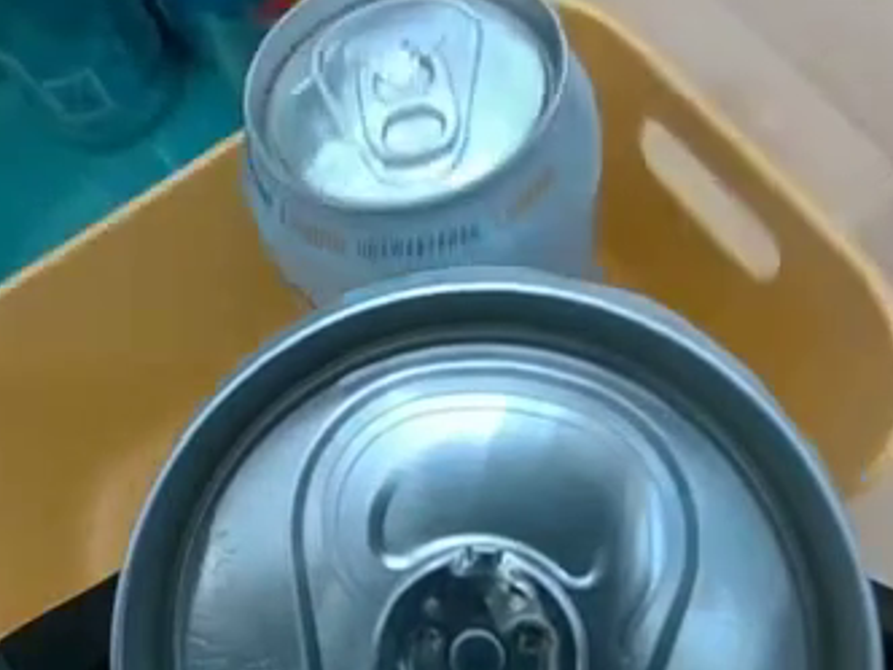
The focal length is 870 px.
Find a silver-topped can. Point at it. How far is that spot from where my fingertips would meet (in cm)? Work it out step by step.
Where the fingertips would meet: at (476, 558), depth ≈ 10.9 cm
Silver-topped can: at (498, 657), depth ≈ 7.0 cm
Forward = object depth − fingertip depth = 7.0 − 10.9 = -3.9 cm
Right of the fingertips ≈ -0.2 cm
Down from the fingertips ≈ 0.1 cm
Distance = √(forward² + right² + down²) = √((-3.9)² + (-0.2)² + 0.1²) = 3.9 cm
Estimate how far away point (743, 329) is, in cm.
20.4
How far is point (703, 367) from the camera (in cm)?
7.3
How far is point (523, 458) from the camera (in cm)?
7.4
